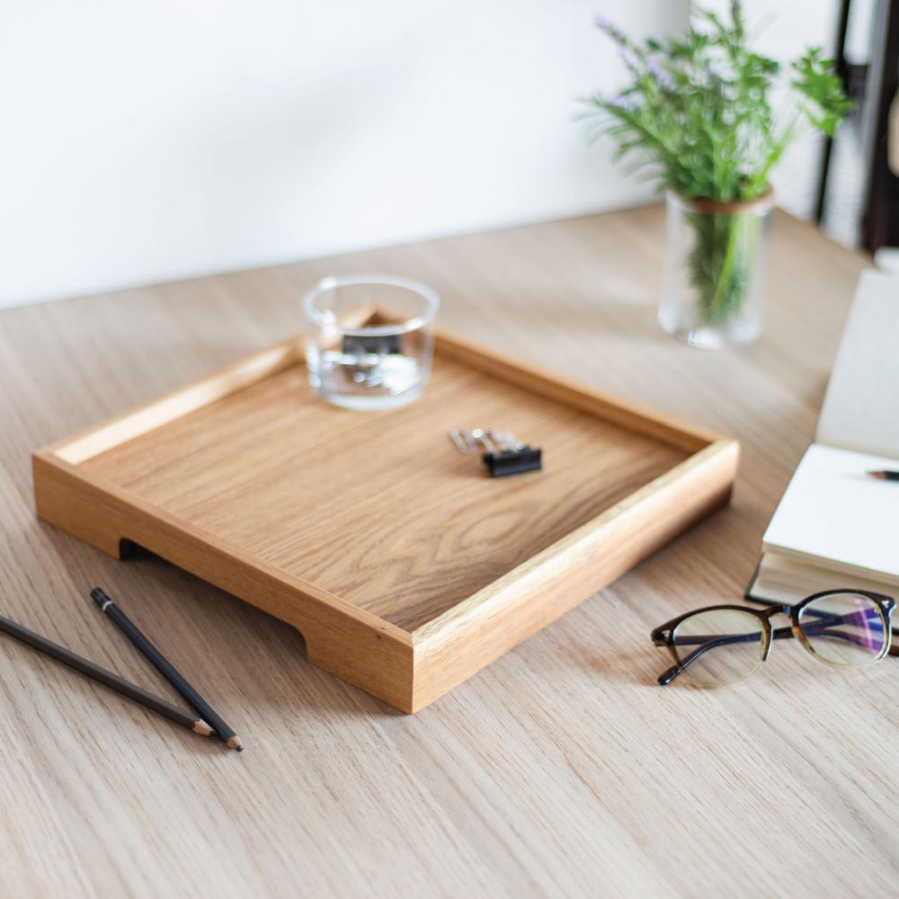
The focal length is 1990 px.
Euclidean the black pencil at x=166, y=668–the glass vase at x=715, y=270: 2 ft.
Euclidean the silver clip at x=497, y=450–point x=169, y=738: 1 ft.
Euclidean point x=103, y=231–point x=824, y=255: 2 ft.
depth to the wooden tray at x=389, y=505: 4 ft.
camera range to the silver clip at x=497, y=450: 4 ft.
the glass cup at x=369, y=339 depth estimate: 4 ft.
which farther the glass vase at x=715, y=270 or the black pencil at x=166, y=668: The glass vase.
